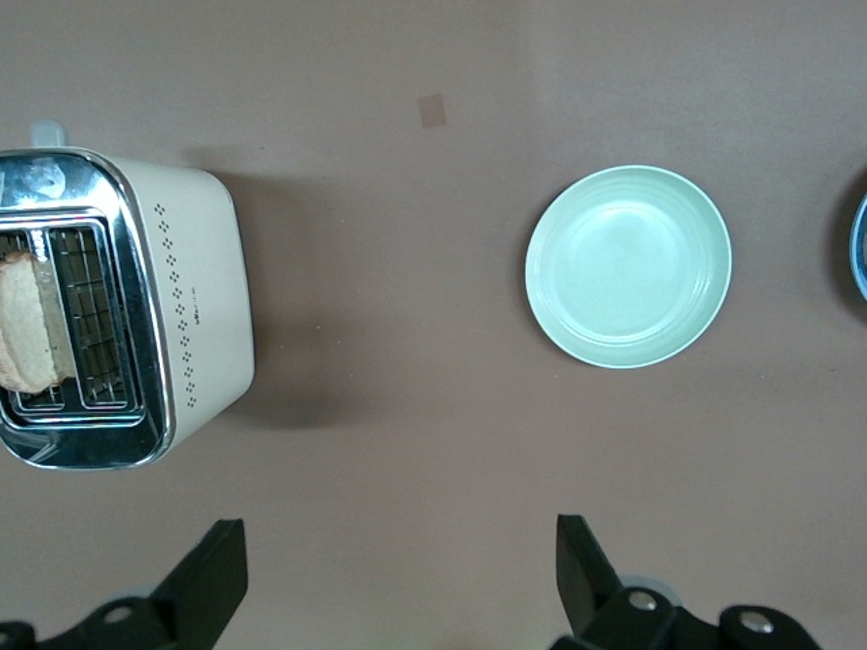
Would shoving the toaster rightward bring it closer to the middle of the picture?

yes

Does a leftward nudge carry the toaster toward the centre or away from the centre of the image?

away from the centre

